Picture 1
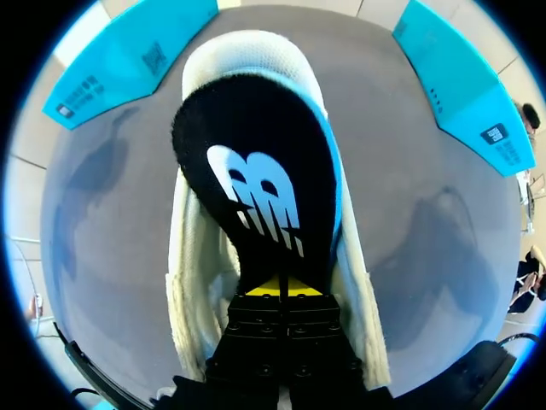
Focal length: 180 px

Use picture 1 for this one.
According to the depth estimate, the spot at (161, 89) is 160mm from the camera.
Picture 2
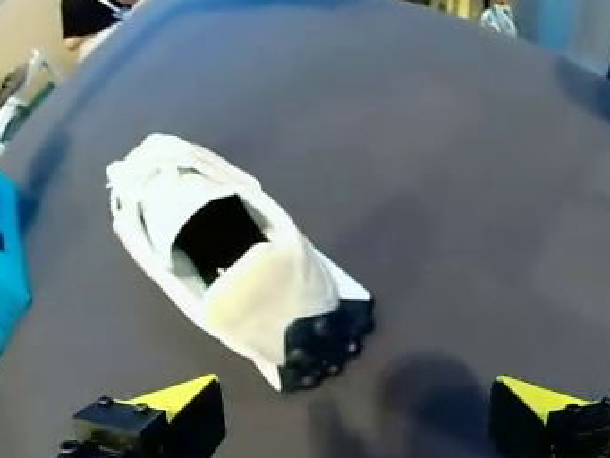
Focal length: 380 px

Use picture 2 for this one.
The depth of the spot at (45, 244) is 456mm.
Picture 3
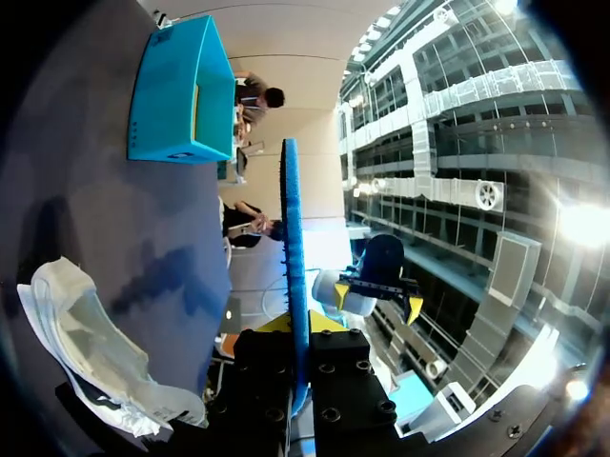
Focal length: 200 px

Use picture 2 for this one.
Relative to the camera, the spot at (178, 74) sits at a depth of 532mm.
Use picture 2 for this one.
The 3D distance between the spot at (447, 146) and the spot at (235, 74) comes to 304mm.
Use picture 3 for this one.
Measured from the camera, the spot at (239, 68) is 1578mm away.
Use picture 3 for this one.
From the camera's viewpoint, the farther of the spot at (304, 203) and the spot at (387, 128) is the spot at (387, 128).
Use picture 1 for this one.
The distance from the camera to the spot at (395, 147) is 161mm.
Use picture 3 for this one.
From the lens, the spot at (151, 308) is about 302mm away.
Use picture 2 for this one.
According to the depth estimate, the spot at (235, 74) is 470mm from the camera.
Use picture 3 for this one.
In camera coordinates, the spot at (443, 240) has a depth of 3922mm.
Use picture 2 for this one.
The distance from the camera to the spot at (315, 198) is 325mm.
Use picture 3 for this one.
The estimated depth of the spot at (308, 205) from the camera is 2380mm.
